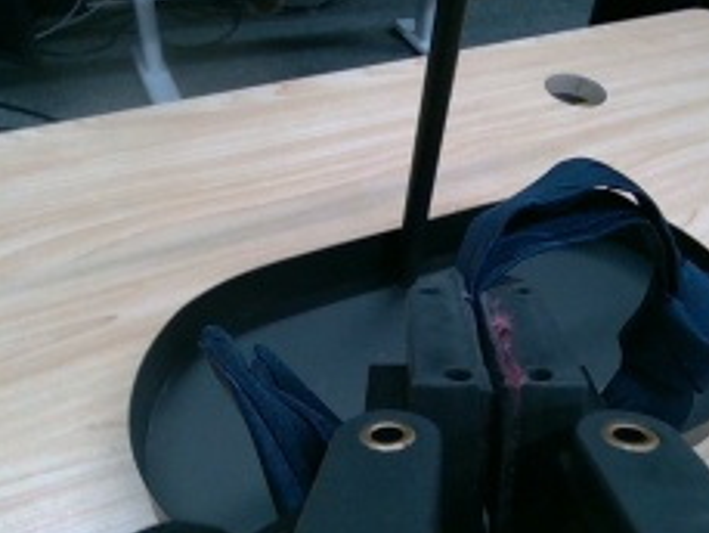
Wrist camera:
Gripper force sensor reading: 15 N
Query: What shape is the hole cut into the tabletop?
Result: Round.
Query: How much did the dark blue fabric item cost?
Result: I can't tell from the photo.
Query: Compare the depth of point (x=311, y=212) and the spot at pixel (x=434, y=119). Which is farther?
Result: point (x=311, y=212)
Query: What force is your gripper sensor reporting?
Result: My gripper force sensor is reporting 15 N.
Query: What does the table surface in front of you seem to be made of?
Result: Light-coloured wood or a wood-look laminate.
